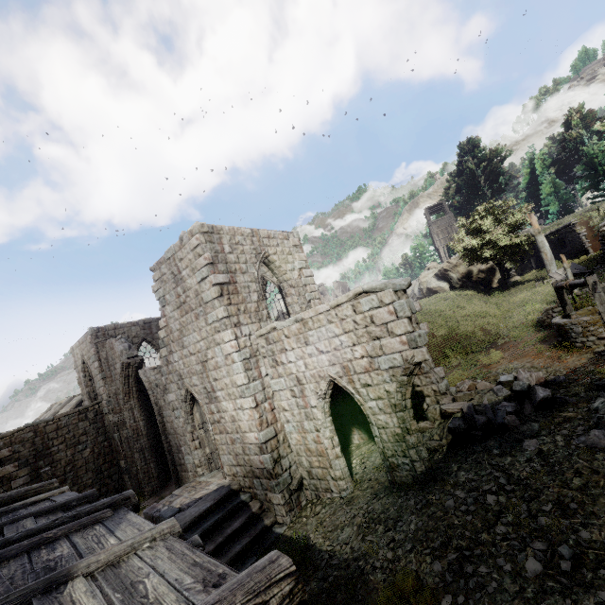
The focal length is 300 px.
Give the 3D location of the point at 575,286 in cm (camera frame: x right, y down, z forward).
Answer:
(931, -53, 1033)

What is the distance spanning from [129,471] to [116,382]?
211 inches

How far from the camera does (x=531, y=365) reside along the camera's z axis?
10.7 m

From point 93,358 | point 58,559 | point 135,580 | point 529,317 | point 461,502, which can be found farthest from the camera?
point 93,358

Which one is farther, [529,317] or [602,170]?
[602,170]

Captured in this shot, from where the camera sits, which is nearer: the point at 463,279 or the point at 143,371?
the point at 143,371

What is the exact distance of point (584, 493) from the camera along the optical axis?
559cm

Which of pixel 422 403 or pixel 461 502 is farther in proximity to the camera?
pixel 422 403

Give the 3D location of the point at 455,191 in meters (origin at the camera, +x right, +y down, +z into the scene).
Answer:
(23.88, -17.37, 47.31)

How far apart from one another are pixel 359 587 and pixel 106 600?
560cm

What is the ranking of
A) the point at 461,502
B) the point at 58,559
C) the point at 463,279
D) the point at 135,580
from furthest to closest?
1. the point at 463,279
2. the point at 461,502
3. the point at 58,559
4. the point at 135,580

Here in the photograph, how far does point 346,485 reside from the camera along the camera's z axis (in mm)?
9867

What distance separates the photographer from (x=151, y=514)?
37.5ft

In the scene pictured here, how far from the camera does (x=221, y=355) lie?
37.1 feet

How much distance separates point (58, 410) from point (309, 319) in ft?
100

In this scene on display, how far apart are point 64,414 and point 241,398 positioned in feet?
46.7

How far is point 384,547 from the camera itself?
22.5ft

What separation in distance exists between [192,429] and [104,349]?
9.63 m

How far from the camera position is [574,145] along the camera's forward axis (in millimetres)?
35406

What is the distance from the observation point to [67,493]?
7.46 metres

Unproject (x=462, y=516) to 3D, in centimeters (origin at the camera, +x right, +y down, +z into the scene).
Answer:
(346, 462, 653)

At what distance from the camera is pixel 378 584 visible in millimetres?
6090

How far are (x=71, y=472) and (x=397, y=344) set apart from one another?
20.3 m
